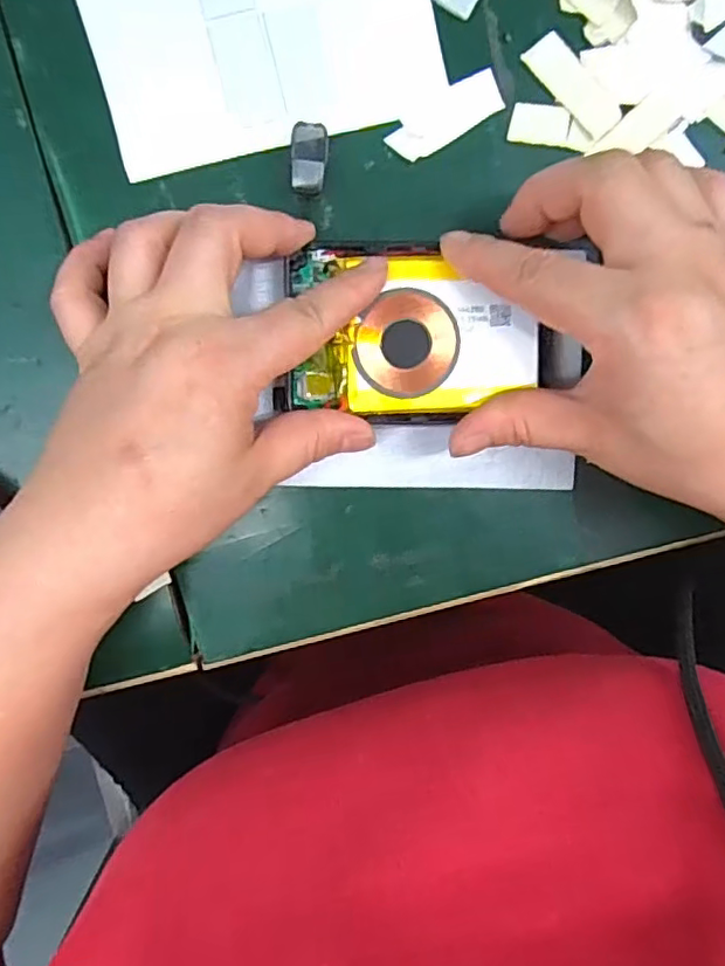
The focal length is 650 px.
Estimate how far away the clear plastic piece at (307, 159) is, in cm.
25.0
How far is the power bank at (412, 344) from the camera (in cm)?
25.9
